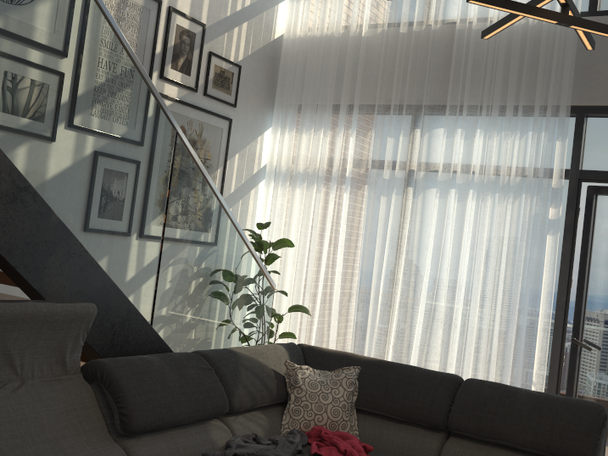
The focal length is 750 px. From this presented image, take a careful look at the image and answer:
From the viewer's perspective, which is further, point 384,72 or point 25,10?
point 384,72

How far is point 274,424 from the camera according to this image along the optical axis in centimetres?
357

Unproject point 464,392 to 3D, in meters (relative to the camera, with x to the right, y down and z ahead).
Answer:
(0.76, 0.78, 3.64)

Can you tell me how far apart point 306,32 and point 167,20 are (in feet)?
4.68

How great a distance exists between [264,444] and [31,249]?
1327 mm

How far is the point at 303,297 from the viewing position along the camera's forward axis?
19.6ft

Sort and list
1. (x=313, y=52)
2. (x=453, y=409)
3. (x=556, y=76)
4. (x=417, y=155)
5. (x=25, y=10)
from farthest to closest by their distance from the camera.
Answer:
(x=313, y=52) → (x=417, y=155) → (x=556, y=76) → (x=453, y=409) → (x=25, y=10)

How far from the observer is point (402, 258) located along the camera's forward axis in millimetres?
5644

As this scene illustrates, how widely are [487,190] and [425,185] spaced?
19.3 inches

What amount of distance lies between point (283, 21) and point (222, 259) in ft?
10.2

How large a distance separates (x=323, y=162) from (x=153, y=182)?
266cm

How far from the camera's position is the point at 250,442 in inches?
129

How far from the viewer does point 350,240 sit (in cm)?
576

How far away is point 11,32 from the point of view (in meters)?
2.61

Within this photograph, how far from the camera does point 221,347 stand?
12.9 ft

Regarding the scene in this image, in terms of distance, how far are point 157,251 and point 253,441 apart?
3.10 ft

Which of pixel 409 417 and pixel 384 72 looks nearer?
pixel 409 417

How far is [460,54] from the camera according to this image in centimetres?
544

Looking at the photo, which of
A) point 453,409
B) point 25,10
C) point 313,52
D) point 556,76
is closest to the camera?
point 25,10

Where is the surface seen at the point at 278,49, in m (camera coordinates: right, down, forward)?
(-0.21, -1.50, 6.28)

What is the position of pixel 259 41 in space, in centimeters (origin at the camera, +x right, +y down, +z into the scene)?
(-36, -151, 601)

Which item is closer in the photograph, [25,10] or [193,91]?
[25,10]

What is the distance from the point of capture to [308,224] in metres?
5.91
